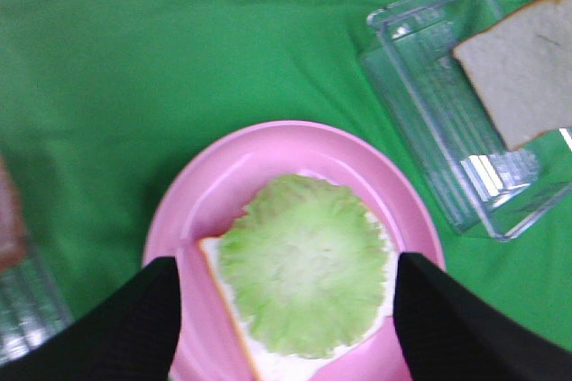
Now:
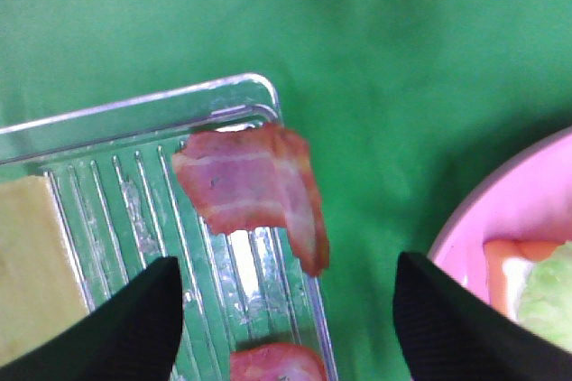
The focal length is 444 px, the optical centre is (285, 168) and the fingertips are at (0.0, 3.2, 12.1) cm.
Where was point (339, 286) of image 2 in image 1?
[85, 295]
